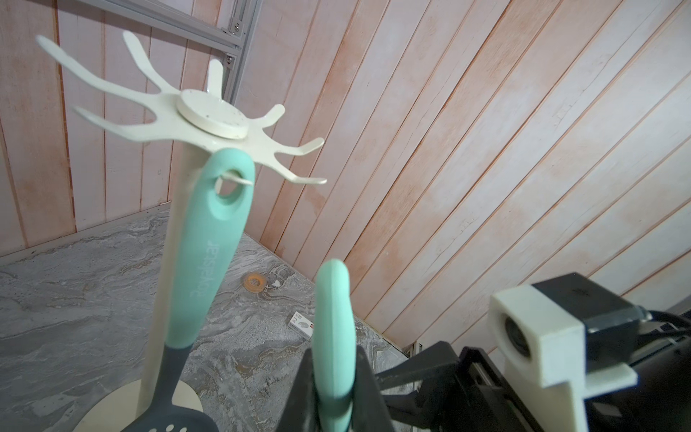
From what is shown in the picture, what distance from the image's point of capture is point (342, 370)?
0.066 m

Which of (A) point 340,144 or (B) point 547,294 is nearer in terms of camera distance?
(B) point 547,294

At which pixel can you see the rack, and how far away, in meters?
[209, 120], 0.090 meters

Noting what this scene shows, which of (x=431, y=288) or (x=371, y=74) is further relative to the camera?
(x=431, y=288)

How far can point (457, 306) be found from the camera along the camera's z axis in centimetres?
59.8

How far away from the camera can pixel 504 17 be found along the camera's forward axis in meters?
0.413

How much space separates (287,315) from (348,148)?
37.5 cm

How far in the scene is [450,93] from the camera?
469mm

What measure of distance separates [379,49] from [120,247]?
61.2 cm

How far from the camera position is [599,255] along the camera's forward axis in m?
0.472

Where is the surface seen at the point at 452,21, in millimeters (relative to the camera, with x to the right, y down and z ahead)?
(204, -336, 435)

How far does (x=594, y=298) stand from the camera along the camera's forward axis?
10.8 cm

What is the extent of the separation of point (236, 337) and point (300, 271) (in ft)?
0.930

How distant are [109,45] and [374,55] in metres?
0.437

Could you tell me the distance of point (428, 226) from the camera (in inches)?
22.03

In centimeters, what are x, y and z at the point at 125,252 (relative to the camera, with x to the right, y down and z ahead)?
(-40.1, 5.5, 45.3)

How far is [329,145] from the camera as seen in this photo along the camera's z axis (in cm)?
56.8

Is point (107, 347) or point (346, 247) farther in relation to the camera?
point (346, 247)
